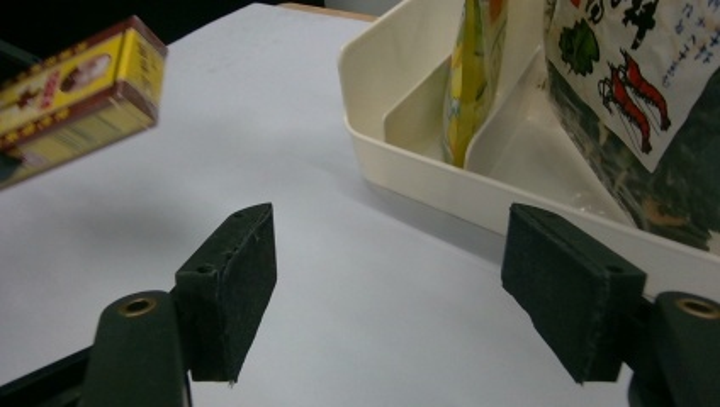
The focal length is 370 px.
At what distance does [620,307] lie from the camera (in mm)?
68

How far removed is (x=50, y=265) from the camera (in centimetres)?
24.7

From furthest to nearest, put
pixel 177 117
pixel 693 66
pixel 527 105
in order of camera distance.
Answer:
pixel 177 117, pixel 527 105, pixel 693 66

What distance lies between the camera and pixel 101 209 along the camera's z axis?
0.919 feet

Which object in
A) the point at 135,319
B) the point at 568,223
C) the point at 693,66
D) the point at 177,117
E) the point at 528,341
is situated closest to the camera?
the point at 135,319

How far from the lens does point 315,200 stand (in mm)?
261

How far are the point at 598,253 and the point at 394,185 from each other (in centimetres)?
17.4

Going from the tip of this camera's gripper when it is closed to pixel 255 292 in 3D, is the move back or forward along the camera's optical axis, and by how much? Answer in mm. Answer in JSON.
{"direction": "back", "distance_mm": 29}

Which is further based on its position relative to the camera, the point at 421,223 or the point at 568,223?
the point at 421,223

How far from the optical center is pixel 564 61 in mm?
201

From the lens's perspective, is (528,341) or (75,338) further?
(75,338)

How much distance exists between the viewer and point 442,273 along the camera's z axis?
211 mm

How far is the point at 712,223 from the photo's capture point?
147 millimetres

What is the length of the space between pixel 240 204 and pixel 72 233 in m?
0.124

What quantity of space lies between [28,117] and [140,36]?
0.068 metres

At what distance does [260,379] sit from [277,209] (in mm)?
115

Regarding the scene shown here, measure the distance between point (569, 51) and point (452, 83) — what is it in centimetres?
6.2

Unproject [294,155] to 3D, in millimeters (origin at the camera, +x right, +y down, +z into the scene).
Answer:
(-52, -39, 300)

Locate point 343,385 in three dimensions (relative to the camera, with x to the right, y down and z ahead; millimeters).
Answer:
(-7, 87, 175)

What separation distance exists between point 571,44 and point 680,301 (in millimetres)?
171

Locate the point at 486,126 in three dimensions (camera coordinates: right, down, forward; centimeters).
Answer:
(6.9, -4.2, 19.9)

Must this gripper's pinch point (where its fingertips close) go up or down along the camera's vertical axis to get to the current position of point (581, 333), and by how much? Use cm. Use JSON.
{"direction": "down", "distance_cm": 1.9}

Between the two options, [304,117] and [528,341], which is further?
[304,117]

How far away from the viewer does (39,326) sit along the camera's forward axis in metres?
0.215

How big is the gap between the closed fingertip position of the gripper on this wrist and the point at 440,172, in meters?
0.101

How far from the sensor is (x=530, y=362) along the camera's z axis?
173 mm

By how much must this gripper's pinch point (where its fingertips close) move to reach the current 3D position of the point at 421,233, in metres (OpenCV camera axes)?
(0.031, 0.012, 0.120)
